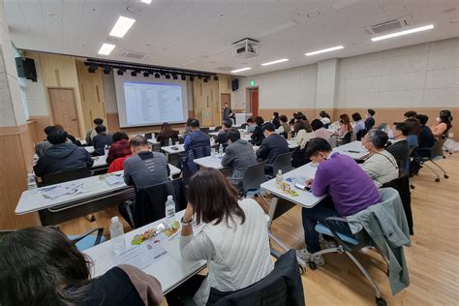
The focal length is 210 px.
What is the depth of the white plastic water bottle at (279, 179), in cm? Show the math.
Opposite edges: (278, 169), (280, 188)
Physical size ≈ 22.3 cm
Size in the image = √((280 - 278)² + (188 - 169)²) = 19 px
Distance from the camera = focal length · physical size / size in the image = 210 · 22.3 / 19 = 246.5 cm
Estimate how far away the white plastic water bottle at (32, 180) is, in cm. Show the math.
Opposite edges: (29, 172), (32, 188)
Physical size ≈ 20.4 cm
Size in the image = √((32 - 29)² + (188 - 172)²) = 16 px
Distance from the camera = focal length · physical size / size in the image = 210 · 20.4 / 16 = 267.8 cm
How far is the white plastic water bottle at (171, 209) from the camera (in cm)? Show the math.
Opposite edges: (170, 195), (170, 224)
Physical size ≈ 24.0 cm
Size in the image = 224 - 195 = 29 px
Distance from the camera = focal length · physical size / size in the image = 210 · 24.0 / 29 = 173.8 cm
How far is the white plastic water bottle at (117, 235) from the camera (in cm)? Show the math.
Opposite edges: (114, 216), (119, 254)
Physical size ≈ 25.8 cm
Size in the image = √((119 - 114)² + (254 - 216)²) = 38 px
Distance from the camera = focal length · physical size / size in the image = 210 · 25.8 / 38 = 142.6 cm
